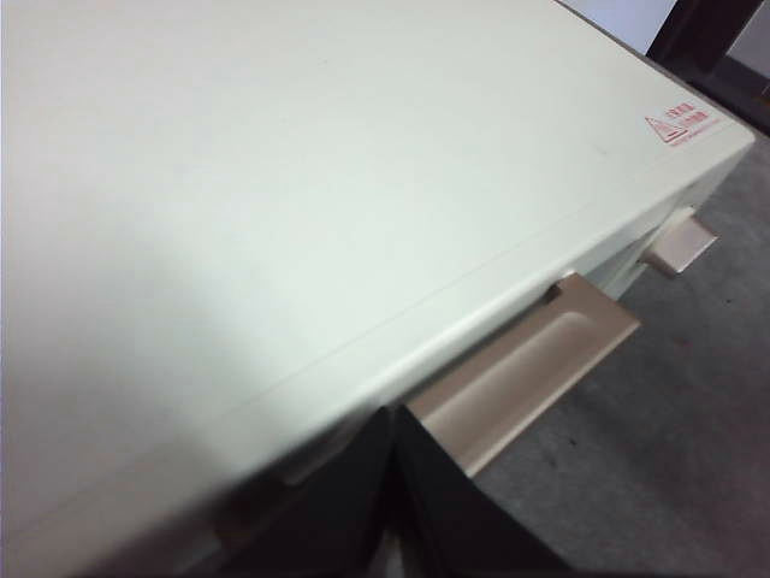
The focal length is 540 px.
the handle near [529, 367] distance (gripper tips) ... 2 inches
